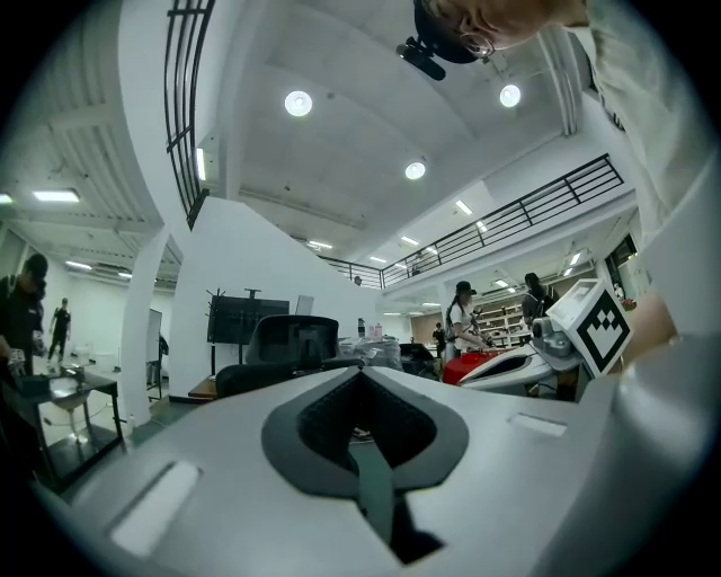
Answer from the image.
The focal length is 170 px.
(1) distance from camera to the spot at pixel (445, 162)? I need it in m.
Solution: 4.237 m
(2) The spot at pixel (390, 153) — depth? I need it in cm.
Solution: 440.0 cm
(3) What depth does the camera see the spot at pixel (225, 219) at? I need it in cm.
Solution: 253.7 cm
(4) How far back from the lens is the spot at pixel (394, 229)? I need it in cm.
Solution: 652.7 cm
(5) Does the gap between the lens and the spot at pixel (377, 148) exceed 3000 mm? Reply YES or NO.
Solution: YES
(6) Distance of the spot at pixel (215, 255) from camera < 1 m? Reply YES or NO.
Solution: NO
